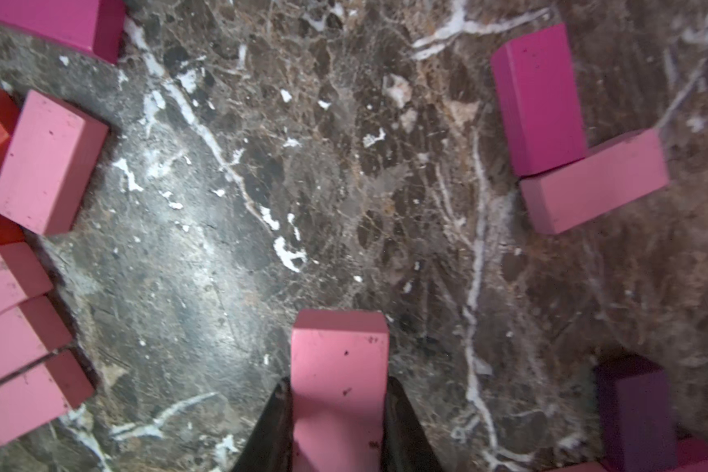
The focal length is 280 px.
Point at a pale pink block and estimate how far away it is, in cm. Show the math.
Position in the image: (338, 341)
Endpoints: (291, 390), (385, 391)
Size in the image = √((385 − 291)² + (391 − 390)²) = 94 px
True size ≈ 2.8 cm
Depth = focal length × true size / size in the image = 280 × 2.8 / 94 = 8.3 cm
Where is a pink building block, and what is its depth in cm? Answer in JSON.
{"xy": [532, 63], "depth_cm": 13.1}
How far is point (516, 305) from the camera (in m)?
0.162
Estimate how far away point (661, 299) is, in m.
0.162
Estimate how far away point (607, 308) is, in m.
0.162
